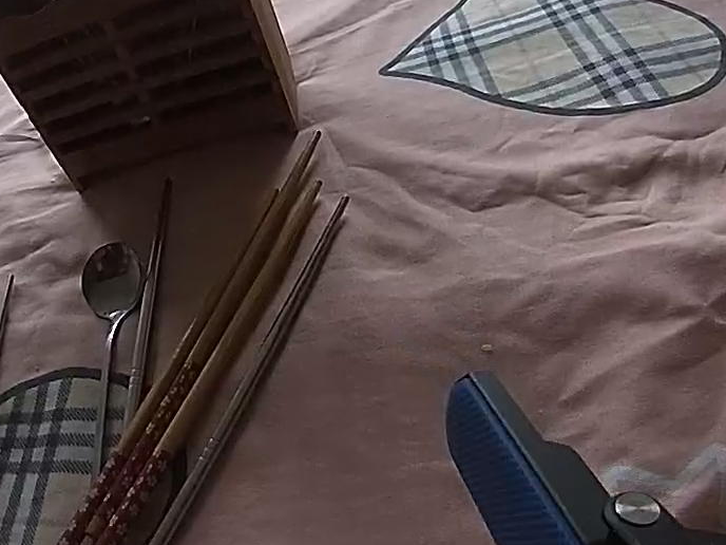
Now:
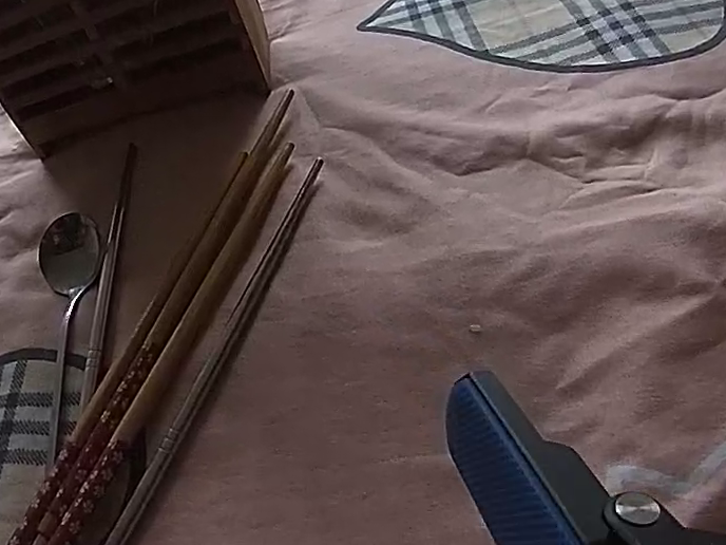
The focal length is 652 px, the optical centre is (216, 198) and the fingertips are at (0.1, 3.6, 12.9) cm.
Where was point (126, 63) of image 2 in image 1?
[161, 103]
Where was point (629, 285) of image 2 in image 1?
[625, 309]
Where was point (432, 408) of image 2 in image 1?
[447, 419]
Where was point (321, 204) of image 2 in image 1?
[347, 237]
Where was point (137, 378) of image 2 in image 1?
[179, 394]
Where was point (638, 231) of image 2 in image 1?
[635, 261]
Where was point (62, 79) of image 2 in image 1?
[101, 117]
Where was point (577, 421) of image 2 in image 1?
[577, 429]
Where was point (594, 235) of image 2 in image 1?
[595, 264]
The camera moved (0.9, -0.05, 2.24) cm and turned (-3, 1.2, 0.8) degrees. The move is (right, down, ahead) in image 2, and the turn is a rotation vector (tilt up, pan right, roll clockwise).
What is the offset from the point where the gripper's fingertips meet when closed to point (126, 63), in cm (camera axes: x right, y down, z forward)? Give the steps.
Match in image 1: (161, 103)
Lens distortion: too large to triangulate
Depth ≈ 32.2 cm
Right of the camera ≈ -4.6 cm
Down from the camera ≈ -6.8 cm
From the fingertips = (right, down, depth) − fingertips = (-4.6, -6.8, 32.2) − (0.1, 3.6, 12.9) = (-4.7, -10.4, 19.3) cm
If I closed now, would that point be between the fingertips? no
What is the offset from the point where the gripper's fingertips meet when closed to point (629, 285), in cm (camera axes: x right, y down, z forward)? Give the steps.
Match in image 1: (625, 309)
Lens distortion: too large to triangulate
Depth ≈ 16.3 cm
Right of the camera ≈ 12.2 cm
Down from the camera ≈ 2.6 cm
From the fingertips = (right, down, depth) − fingertips = (12.2, 2.6, 16.3) − (0.1, 3.6, 12.9) = (12.1, -1.0, 3.4) cm
If I closed now, would that point be between the fingertips? no
